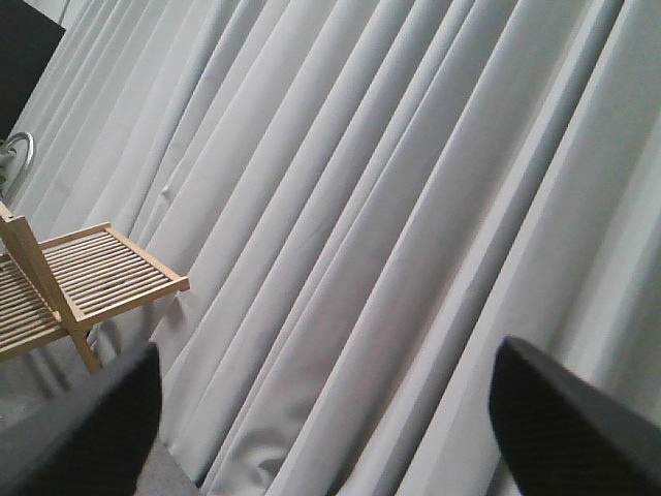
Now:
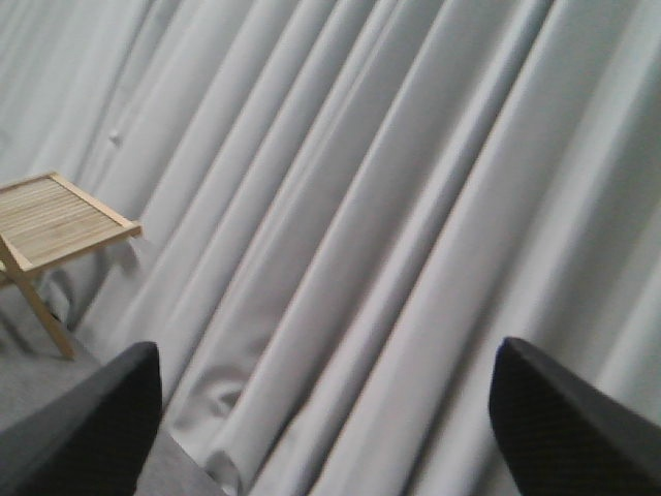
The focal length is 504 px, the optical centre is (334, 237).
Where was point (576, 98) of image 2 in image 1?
[627, 165]
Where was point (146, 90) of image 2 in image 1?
[197, 148]
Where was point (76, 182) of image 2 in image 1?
[129, 235]
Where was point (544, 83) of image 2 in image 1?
[593, 150]
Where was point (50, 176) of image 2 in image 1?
[104, 228]
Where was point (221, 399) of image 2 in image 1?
[262, 466]
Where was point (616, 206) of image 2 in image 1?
out of view
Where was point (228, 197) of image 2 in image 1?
[273, 255]
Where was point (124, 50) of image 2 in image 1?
[178, 110]
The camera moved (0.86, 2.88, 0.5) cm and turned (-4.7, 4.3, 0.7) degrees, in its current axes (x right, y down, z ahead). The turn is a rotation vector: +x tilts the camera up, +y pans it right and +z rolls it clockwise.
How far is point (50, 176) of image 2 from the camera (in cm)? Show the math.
In image 1: (104, 228)
Lens distortion: small
Without the rotation = (104, 228) rotated by (4.7, -4.3, -0.7) degrees = (55, 188)
Disparity in y = 188 − 176 = 12 px
Pixels from centre = 188 − 237 = -49 px
Depth = (focal length × move down − pixels from centre × move ahead) ÷ disparity = (504 × 2.88 − (-49) × 0.5) ÷ 12 = (1451.52 − (-24.5)) ÷ 12 = 1476.02 ÷ 12 = 123.0 cm
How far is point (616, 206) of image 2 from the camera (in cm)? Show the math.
In image 1: out of view, so can't triangulate
Estimated depth ≈ 57.1 cm
